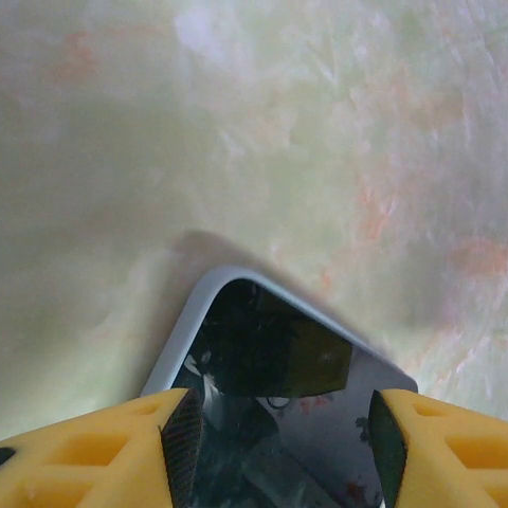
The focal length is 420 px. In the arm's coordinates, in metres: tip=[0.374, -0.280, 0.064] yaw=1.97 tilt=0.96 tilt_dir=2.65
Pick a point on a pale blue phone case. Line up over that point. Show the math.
Pale blue phone case: pixel (182, 337)
Going straight down, the gripper lands at: (185, 356)
Error right in the picture ~ 0.000 m
Error up in the picture ~ 0.005 m
Picture right, in the arm's axes = (cos(yaw), sin(yaw)) = (cos(1.97), sin(1.97)) = (-0.389, 0.921)
Picture up, in the arm's axes = (-sin(yaw), cos(yaw)) = (-0.921, -0.389)
Move = error right * picture right + error up * picture up = 0.000 * (-0.389, 0.921) + 0.005 * (-0.921, -0.389) = (-0.005, -0.002) m
New position = tip + move = (0.374, -0.280) + (-0.005, -0.002) = (0.369, -0.282) m
Distance to move = sqrt((-0.005)**2 + (-0.002)**2) = 0.005 m
Lined up already (within 0.02 m)? 0.005 < 0.02, so yes
